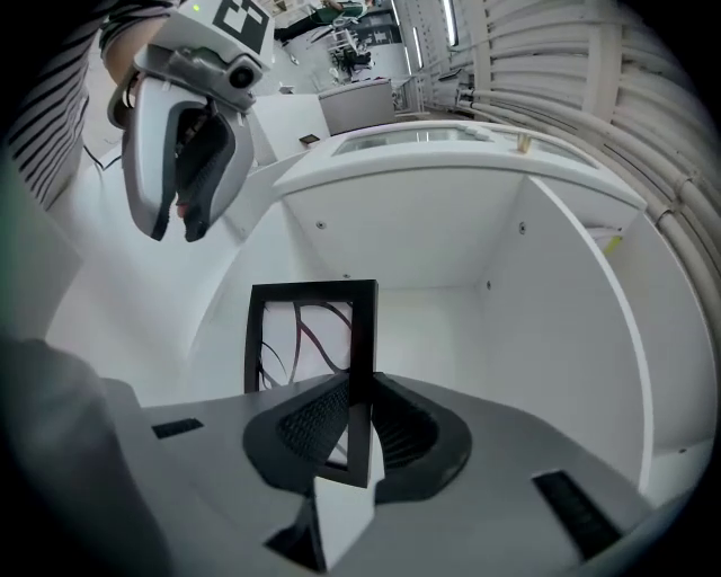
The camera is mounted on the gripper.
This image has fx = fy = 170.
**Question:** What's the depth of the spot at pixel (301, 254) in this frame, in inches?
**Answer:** It's about 9.9 inches away.

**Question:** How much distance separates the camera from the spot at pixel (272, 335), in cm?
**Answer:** It's about 13.4 centimeters away.

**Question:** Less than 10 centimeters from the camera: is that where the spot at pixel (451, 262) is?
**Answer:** No.

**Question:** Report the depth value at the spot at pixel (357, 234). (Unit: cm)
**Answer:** Maybe 25.4 centimeters.

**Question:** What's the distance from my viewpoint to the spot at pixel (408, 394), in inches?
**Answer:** The depth is 2.9 inches.

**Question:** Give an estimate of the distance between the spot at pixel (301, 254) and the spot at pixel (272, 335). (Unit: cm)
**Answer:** roughly 15.1 centimeters

